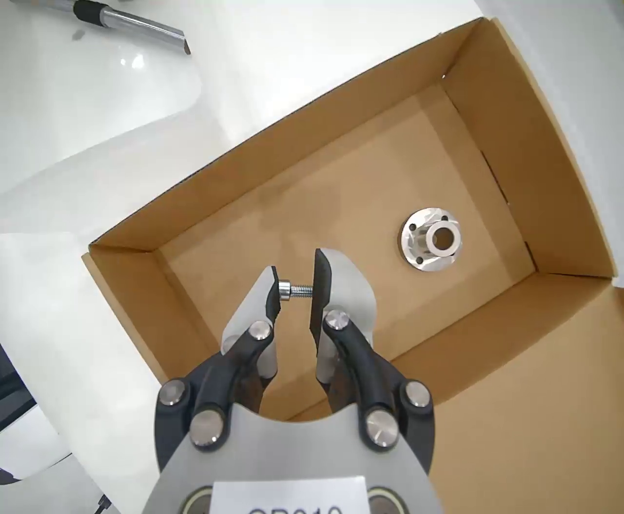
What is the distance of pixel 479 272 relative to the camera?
20.5 centimetres

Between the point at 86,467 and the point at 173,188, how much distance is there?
0.31 metres

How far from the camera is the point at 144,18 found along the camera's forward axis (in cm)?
17.9

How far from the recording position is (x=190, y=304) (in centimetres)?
20.8

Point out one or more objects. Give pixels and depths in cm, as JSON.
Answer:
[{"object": "bolt", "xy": [284, 289], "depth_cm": 12.0}]

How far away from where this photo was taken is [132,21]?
0.591 ft

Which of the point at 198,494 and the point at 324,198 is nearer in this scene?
the point at 198,494

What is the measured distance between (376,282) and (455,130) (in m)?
0.15

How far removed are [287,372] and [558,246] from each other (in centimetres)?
24.9

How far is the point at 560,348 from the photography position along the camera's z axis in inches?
5.55

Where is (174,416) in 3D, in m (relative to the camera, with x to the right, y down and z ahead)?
(-0.036, 0.044, 0.062)

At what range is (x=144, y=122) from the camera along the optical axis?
0.663 feet

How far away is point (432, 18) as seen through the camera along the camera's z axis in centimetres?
19.6

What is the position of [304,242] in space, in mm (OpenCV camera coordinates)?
(-2, -10, 204)

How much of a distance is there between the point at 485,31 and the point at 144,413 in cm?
41.3

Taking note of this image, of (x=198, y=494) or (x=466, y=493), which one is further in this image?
(x=466, y=493)

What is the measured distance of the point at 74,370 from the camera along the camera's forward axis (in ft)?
0.69

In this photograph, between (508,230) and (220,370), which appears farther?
(508,230)
